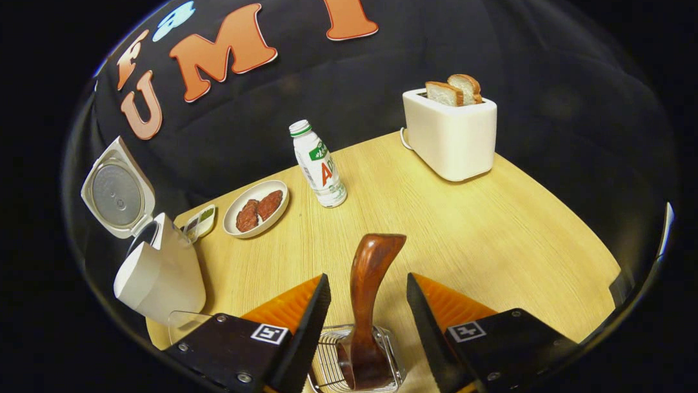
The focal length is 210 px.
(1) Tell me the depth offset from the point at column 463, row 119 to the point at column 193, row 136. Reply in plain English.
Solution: Depth-wise, the point at column 193, row 136 exceeds the point at column 463, row 119 by 31 centimeters.
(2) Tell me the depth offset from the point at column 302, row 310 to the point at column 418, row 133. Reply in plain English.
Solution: Depth-wise, the point at column 418, row 133 exceeds the point at column 302, row 310 by 31 centimeters.
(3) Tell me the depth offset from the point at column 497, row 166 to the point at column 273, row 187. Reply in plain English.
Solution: Depth-wise, the point at column 273, row 187 exceeds the point at column 497, row 166 by 20 centimeters.
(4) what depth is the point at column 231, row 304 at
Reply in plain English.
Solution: The camera sees the point at column 231, row 304 at a depth of 29 centimeters.
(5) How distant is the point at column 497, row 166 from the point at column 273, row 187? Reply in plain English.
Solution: The straight-line distance between the point at column 273, row 187 and the point at column 497, row 166 is 57 centimeters.
